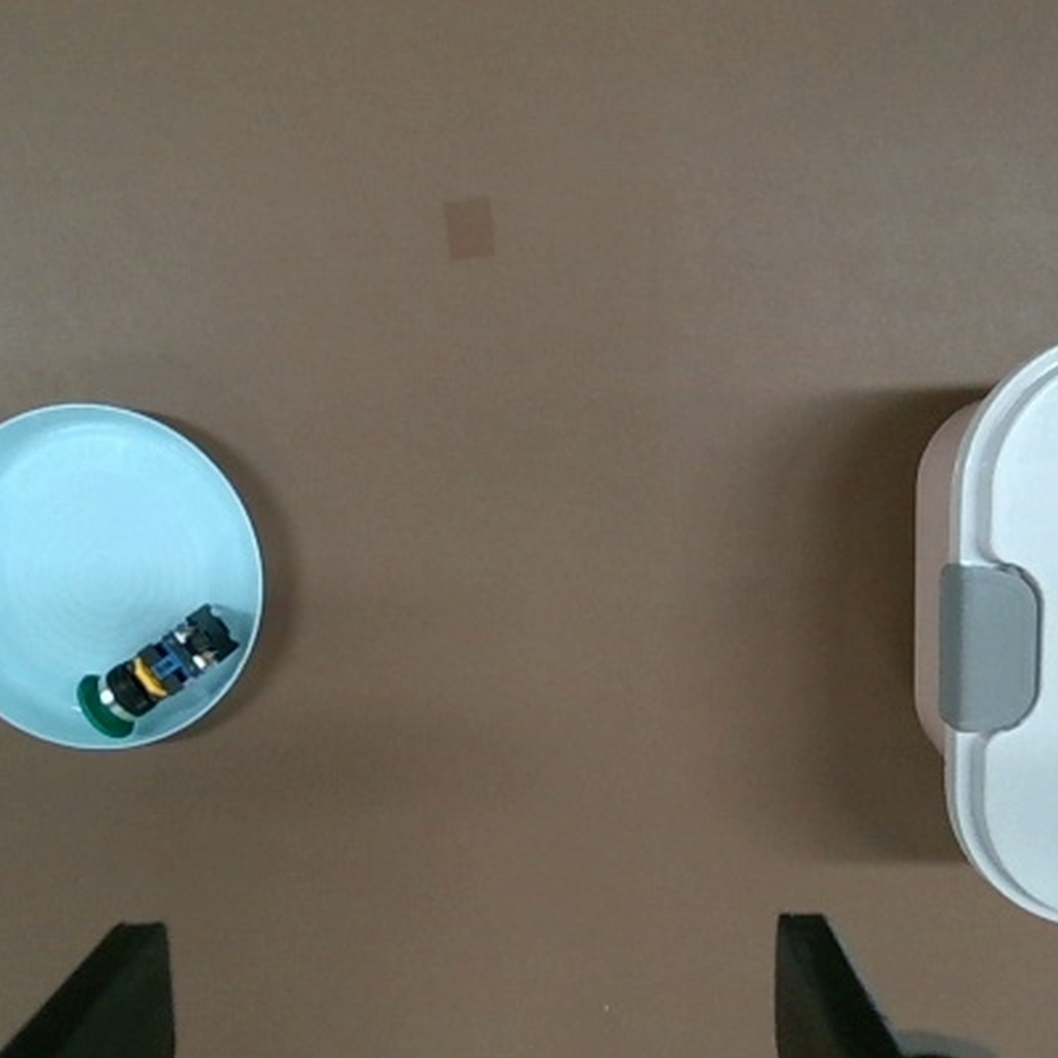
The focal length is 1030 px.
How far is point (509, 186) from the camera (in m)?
0.53
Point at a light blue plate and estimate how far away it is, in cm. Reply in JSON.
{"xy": [80, 530], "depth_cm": 55.4}
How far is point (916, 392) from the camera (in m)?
0.53
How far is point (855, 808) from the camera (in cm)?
56.0
